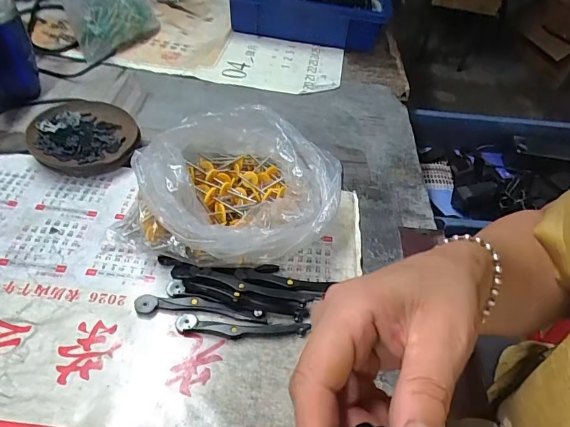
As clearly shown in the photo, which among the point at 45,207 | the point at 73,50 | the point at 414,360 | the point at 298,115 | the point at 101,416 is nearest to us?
the point at 414,360

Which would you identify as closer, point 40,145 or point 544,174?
point 40,145

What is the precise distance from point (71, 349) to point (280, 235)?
0.628 feet

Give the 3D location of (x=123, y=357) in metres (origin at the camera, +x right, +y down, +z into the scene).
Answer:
(-0.128, 0.114, 0.340)

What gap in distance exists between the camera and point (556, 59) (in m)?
1.905

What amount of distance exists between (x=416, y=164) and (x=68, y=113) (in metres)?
0.426

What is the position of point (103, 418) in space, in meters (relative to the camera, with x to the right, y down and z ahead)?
(-0.131, 0.148, 0.307)

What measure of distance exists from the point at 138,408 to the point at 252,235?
0.511 feet

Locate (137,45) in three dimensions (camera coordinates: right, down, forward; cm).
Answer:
(-23.3, -26.5, 67.3)

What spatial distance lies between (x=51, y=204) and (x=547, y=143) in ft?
2.669

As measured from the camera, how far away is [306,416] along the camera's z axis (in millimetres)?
166

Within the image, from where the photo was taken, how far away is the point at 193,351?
0.348 metres

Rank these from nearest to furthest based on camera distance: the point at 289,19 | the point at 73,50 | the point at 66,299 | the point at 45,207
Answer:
the point at 66,299 < the point at 45,207 < the point at 73,50 < the point at 289,19

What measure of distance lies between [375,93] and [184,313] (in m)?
0.449

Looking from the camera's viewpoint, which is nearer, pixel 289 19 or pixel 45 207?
pixel 45 207

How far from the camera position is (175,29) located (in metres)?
0.731

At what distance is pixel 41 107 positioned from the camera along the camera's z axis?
541 mm

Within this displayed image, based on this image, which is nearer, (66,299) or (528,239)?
(528,239)

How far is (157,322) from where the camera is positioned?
14.27 inches

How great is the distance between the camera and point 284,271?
406 mm

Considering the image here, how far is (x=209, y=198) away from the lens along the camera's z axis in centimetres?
41.1

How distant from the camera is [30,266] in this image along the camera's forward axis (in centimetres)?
38.9

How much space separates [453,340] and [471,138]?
71.0 cm
